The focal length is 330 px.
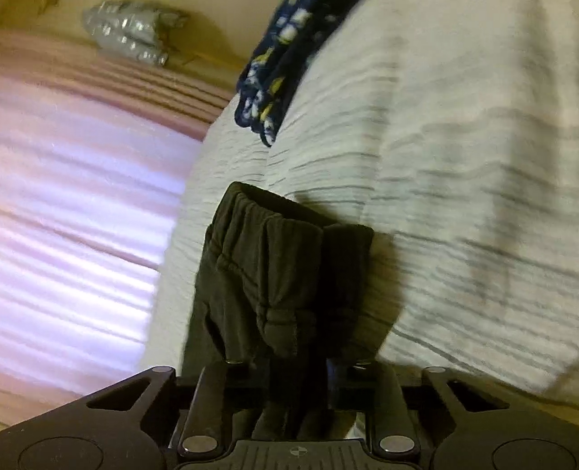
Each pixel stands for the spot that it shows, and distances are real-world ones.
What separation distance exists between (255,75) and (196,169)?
948 millimetres

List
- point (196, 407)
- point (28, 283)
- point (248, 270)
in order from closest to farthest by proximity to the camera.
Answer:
point (196, 407) < point (248, 270) < point (28, 283)

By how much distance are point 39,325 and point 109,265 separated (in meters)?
0.624

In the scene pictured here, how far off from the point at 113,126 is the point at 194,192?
3.744 feet

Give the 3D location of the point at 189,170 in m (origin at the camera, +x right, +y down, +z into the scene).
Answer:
(-0.606, -0.402, 1.955)

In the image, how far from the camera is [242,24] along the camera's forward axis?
1.589 metres

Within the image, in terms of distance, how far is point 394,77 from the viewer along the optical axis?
0.638 ft

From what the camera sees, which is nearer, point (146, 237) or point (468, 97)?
point (468, 97)

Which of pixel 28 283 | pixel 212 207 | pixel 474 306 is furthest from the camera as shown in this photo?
pixel 28 283

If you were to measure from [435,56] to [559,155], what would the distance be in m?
0.094

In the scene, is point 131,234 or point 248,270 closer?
point 248,270

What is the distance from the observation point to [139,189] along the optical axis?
6.071 feet

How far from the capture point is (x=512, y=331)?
0.280ft

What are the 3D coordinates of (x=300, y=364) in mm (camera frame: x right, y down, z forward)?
(4, 53, 131)

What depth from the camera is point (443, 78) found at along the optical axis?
5.52 inches

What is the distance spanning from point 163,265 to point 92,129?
108.9 cm

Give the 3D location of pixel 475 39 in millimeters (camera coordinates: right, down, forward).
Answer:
(87, -97, 122)

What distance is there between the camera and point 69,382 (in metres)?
1.638

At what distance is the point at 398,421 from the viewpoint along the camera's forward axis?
2.39 inches

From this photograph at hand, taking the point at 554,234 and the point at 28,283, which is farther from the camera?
the point at 28,283

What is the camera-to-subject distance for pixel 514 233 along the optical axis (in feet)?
0.316

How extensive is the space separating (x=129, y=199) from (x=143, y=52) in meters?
0.885

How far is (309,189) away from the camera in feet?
0.844
